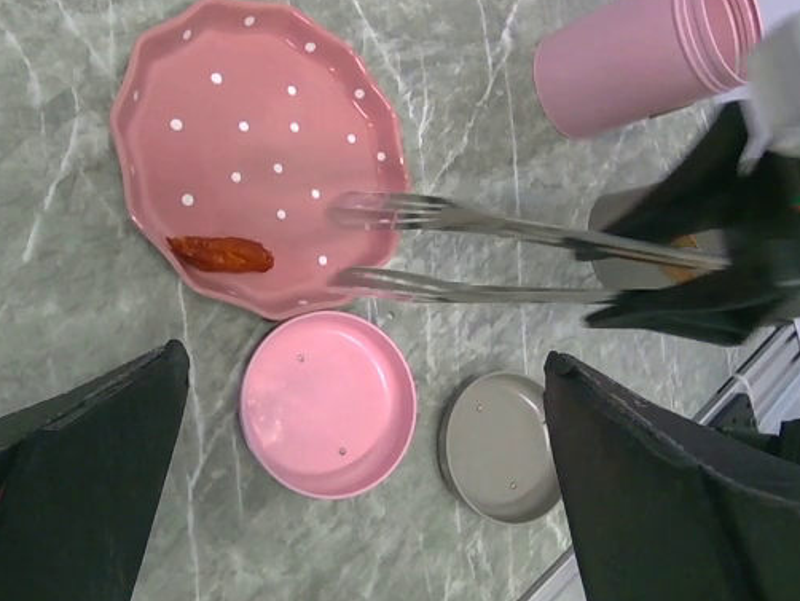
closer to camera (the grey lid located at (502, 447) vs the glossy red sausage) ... glossy red sausage
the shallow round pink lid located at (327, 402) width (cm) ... 11.2
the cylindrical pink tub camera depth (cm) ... 48.7
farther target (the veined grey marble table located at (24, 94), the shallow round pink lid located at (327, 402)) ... shallow round pink lid
